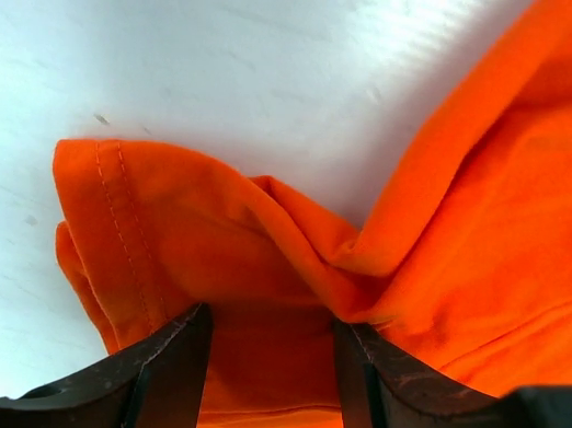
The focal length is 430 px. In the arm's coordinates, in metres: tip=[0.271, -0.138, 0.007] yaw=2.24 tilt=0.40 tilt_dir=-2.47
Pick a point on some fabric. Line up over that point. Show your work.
Fabric: pixel (494, 262)
Where the gripper would land: (269, 315)
Gap right in the image: about 0.071 m
Gap up in the image: about 0.023 m
Image right, in the arm's axes = (cos(yaw), sin(yaw)) = (cos(2.24), sin(2.24)) = (-0.620, 0.784)
Image up, in the arm's axes = (-sin(yaw), cos(yaw)) = (-0.784, -0.620)
Move = gap right * image right + gap up * image up = 0.071 * (-0.620, 0.784) + 0.023 * (-0.784, -0.620) = (-0.062, 0.041) m
Goal = tip + move = (0.271, -0.138) + (-0.062, 0.041) = (0.209, -0.097) m
Length of the move = sqrt((-0.062)^2 + 0.041^2) = 0.074 m
Lined up before the move (within 0.02 m)? 0.074 >= 0.02, so no
